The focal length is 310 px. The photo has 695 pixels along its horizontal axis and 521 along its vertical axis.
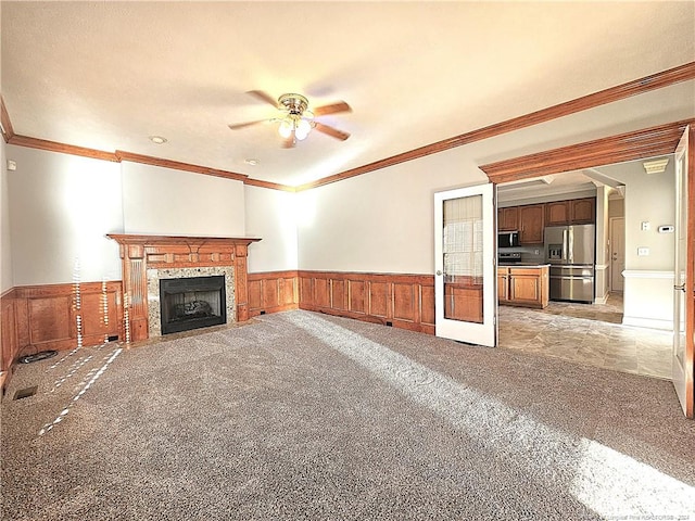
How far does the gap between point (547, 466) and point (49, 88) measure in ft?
15.0

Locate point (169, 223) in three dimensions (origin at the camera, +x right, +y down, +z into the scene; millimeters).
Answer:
(-2748, -580, 4730)

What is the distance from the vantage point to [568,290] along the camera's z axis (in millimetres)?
6883

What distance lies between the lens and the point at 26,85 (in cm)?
258

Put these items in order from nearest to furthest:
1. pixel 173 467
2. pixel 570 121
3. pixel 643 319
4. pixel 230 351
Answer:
pixel 173 467 → pixel 570 121 → pixel 230 351 → pixel 643 319

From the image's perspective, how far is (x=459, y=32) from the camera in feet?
6.75

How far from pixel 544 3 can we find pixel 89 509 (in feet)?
11.8

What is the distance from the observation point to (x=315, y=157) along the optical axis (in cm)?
462

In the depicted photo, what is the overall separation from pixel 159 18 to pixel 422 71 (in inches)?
73.5

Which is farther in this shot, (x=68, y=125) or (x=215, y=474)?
(x=68, y=125)

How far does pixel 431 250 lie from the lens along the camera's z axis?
4371 millimetres

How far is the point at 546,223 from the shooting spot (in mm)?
7375

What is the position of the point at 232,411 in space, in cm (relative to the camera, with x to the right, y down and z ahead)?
(-85, 112, 226)

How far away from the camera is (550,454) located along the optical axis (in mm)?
1731

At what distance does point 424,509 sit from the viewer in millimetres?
1360

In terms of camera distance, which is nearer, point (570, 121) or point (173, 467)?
point (173, 467)

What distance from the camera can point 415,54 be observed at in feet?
7.43

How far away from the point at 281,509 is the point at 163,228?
14.6 feet

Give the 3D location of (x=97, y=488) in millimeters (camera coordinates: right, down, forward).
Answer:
(-1238, 1131, 1512)

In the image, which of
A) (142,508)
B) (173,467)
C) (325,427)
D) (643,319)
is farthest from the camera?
(643,319)

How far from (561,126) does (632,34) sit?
1103 mm

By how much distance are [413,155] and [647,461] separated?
3878 mm
